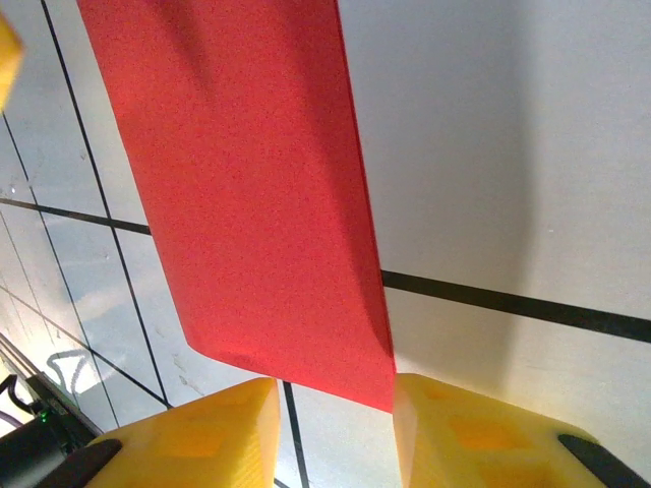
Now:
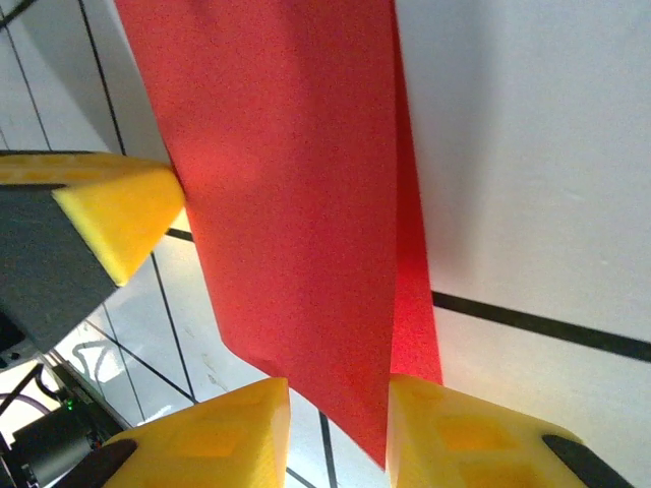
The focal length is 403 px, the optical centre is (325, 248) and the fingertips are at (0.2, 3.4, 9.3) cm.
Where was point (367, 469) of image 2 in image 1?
[340, 466]
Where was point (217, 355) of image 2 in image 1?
[186, 354]
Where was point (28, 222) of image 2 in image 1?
out of view
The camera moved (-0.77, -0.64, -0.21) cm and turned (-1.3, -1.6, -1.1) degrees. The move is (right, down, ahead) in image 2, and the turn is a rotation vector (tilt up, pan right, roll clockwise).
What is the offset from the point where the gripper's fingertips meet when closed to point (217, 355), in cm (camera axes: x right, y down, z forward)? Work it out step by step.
Same point in image 1: (186, 354)
Lens distortion: small
Without the rotation = (186, 354) rotated by (1.3, 1.6, 1.1) degrees = (197, 341)
Parallax in x = 197 - 217 = -20 px
Pixels from centre = 197 - 325 = -128 px
Depth = (focal length · move right - pixels from centre · move ahead) / parallax = (403 · (-0.77) - (-128) · (-0.21)) / (-20) = (-310.31 - 26.88) / (-20) = -337.19 / (-20) = 16.9 cm
Right of the camera = (x - centre x) · depth / focal length = (217 - 325) · 16.9 / 403 = -4.5 cm
Down from the camera = (y - centre y) · depth / focal length = (355 - 248) · 16.9 / 403 = 4.5 cm
Offset = (right, down, depth) - fingertips = (-4.5, 4.5, 16.9) - (0.2, 3.4, 9.3) = (-4.7, 1.1, 7.6) cm
Between the fingers? no
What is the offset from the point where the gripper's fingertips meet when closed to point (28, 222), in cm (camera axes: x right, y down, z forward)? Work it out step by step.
Same point in image 1: out of view, so can't triangulate
Depth ≈ 11.0 cm
Right of the camera = (x - centre x) · depth / focal length = (28 - 325) · 11.0 / 403 = -8.1 cm
Down from the camera = (y - centre y) · depth / focal length = (222 - 248) · 11.0 / 403 = -0.7 cm
Offset = (right, down, depth) - fingertips = (-8.1, -0.7, 11.0) - (0.2, 3.4, 9.3) = (-8.3, -4.1, 1.7) cm
Between the fingers? no
